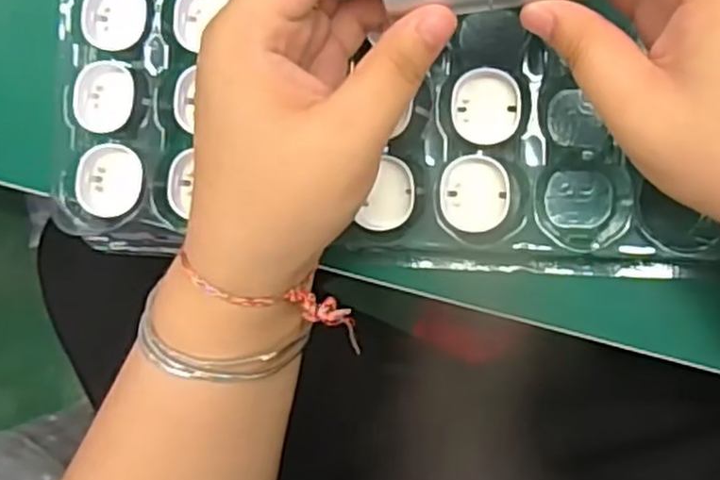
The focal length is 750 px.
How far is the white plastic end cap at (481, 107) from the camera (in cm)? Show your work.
Endpoints: (486, 67), (486, 147)
True span ≈ 3.3 cm
Span in pixels = 147 − 67 = 80 px
Distance from the camera = focal length × true span ÷ span in pixels = 750 × 3.3 ÷ 80 = 30.9 cm
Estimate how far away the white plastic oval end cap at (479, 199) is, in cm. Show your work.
Endpoints: (476, 154), (475, 235)
True span ≈ 3.3 cm
Span in pixels = √((476 − 475)² + (235 − 154)²) = 81 px
Distance from the camera = focal length × true span ÷ span in pixels = 750 × 3.3 ÷ 81 = 30.6 cm
